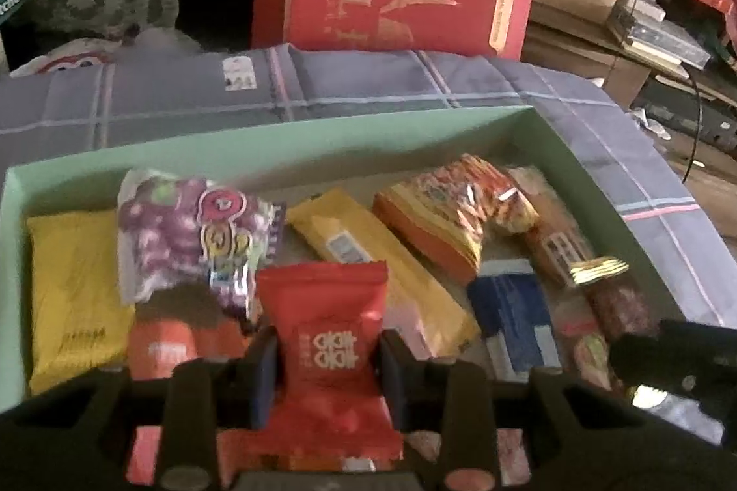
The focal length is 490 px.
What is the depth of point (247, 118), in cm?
38.4
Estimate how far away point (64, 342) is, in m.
0.217
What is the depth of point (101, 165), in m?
0.263
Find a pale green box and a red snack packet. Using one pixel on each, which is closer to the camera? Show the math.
Pale green box: pixel (329, 149), depth ≈ 31.8 cm
Red snack packet: pixel (322, 308), depth ≈ 14.6 cm
Compare the depths: 14.6 < 31.8
Closer: red snack packet
